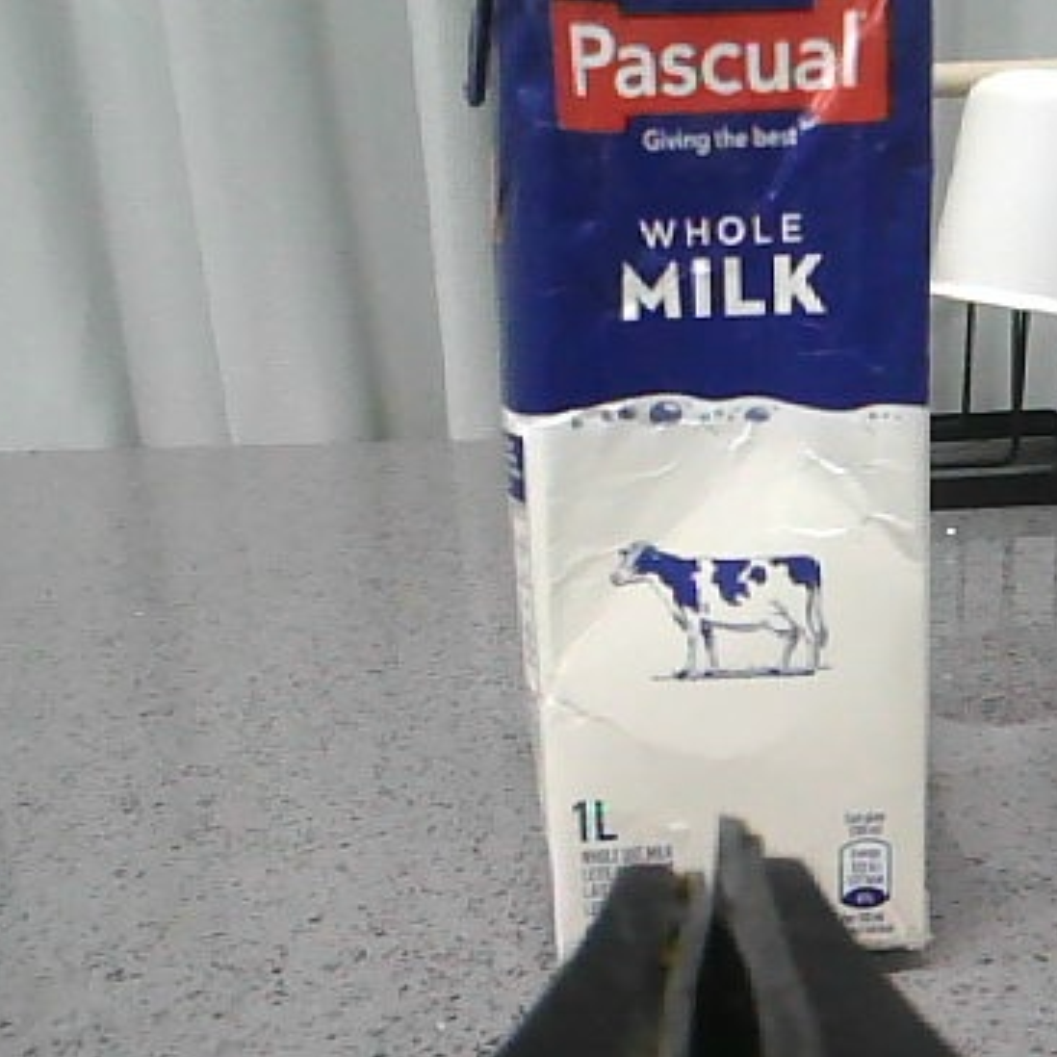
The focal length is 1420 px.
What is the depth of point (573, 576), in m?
0.255
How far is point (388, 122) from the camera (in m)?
0.725
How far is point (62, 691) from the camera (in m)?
0.447
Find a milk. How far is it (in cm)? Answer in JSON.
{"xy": [714, 171], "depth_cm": 23.9}
